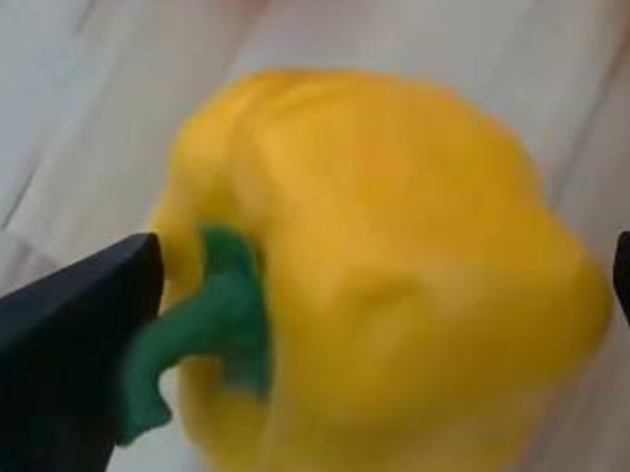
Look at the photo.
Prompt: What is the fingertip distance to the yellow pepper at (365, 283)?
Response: 1.2 inches

